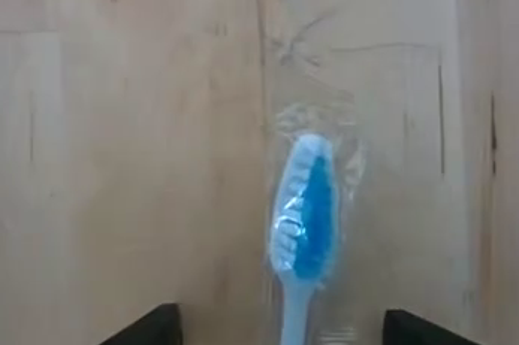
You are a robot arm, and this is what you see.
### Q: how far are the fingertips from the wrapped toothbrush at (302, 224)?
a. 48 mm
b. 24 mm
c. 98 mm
b

